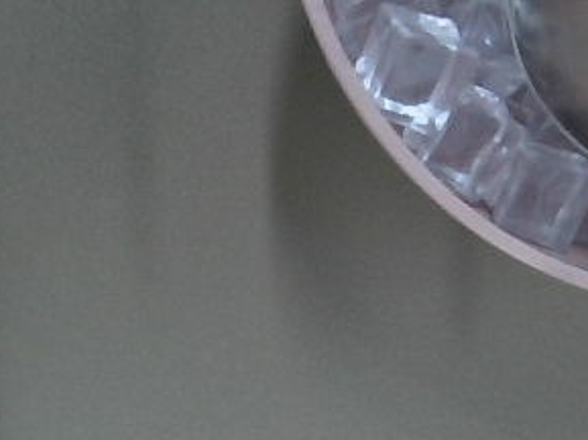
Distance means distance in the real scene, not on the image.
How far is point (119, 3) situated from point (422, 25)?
0.336ft

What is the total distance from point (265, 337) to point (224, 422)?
0.03m

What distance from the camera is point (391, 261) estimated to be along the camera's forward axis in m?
0.30

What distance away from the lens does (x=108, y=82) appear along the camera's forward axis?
0.951 feet

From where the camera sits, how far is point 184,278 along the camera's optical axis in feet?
0.96

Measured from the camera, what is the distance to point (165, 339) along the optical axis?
0.29 meters

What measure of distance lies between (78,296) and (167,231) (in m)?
0.03

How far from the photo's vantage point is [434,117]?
232 mm

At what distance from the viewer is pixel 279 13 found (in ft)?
0.97

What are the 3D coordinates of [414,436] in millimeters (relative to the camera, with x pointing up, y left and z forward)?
(-70, -39, 300)

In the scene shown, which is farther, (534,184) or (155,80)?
(155,80)

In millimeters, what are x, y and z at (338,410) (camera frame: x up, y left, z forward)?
(-61, -14, 297)

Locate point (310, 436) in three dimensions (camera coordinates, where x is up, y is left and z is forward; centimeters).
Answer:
(-6.9, -0.5, 29.6)

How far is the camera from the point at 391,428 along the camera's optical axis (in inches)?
11.76

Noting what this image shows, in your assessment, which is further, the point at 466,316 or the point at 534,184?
the point at 466,316

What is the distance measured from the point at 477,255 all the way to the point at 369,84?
9.4 cm

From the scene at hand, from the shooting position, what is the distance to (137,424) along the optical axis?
290 mm

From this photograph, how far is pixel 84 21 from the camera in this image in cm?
28.9

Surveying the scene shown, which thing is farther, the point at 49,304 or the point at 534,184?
the point at 49,304

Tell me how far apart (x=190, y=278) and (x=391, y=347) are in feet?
0.22

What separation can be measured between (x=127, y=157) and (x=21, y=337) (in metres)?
0.06
